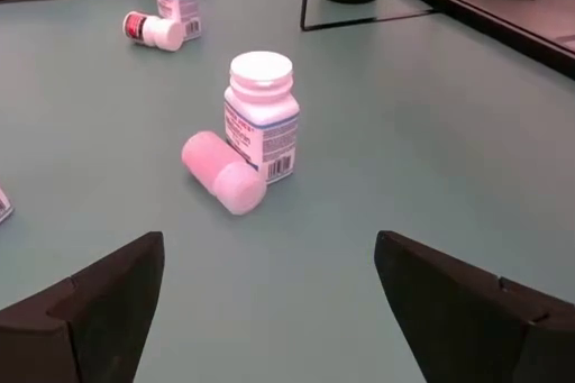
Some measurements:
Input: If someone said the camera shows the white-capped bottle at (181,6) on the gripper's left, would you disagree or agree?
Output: agree
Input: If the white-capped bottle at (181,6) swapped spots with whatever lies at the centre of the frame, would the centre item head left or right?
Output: left
